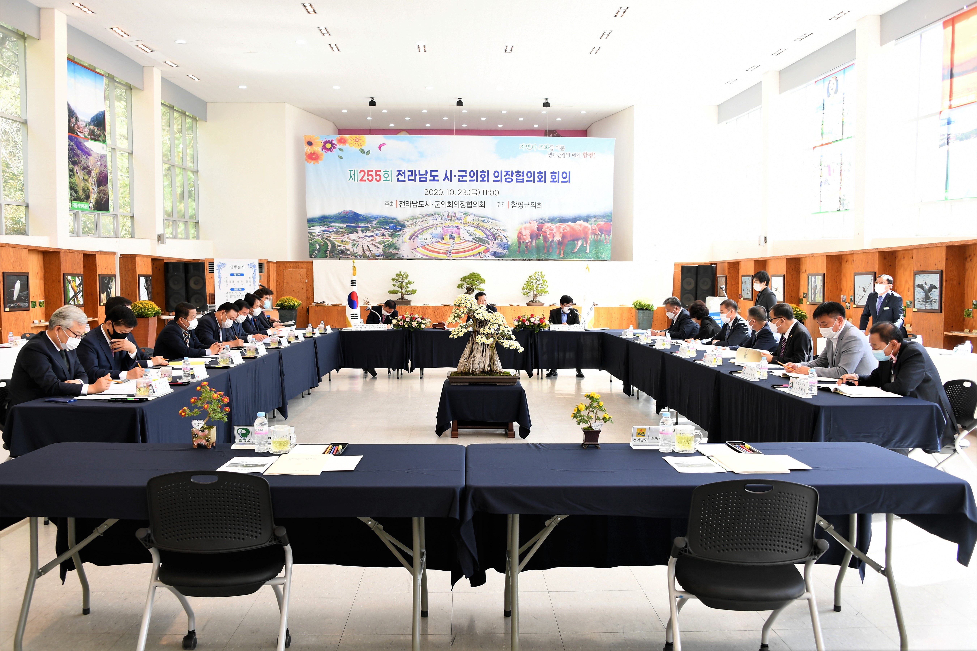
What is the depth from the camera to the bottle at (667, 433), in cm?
333.0
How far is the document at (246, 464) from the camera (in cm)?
298.9
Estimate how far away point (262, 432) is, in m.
3.339
